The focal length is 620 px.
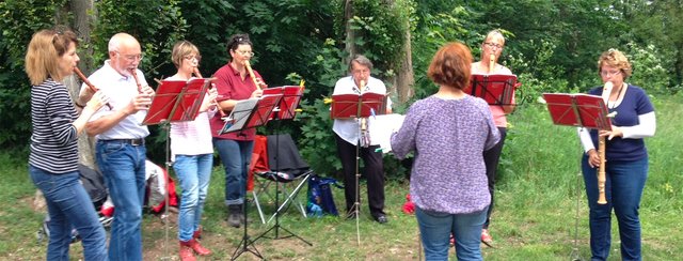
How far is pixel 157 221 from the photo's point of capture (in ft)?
20.0

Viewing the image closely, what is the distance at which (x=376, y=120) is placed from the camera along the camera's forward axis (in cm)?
487

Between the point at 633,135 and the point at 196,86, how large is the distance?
3116 millimetres

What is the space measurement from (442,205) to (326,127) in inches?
168

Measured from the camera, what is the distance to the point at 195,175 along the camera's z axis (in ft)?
16.0

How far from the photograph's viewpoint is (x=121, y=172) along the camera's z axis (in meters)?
3.94

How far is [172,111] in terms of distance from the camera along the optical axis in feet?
13.5

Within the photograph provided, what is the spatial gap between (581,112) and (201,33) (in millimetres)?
6123

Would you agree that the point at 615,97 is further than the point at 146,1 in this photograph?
No

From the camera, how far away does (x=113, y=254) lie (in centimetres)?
411

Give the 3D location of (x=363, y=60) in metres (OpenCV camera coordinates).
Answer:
(0.21, -0.66, 5.86)

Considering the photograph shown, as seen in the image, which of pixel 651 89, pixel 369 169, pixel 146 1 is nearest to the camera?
pixel 369 169

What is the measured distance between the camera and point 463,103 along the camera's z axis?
325 centimetres

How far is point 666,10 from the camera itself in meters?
21.2

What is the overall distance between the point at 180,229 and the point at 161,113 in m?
1.29

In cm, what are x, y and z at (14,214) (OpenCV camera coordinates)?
(-340, 87, 643)

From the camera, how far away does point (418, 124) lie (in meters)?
3.28

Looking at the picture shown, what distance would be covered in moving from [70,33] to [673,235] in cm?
550

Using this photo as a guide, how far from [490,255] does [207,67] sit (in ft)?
19.0

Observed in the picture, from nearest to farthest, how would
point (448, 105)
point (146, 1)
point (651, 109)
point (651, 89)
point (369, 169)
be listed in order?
point (448, 105) → point (651, 109) → point (369, 169) → point (146, 1) → point (651, 89)

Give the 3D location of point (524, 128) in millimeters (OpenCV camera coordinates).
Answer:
(2658, -23, 8977)

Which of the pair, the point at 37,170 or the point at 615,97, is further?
the point at 615,97

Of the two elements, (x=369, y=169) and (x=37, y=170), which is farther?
(x=369, y=169)
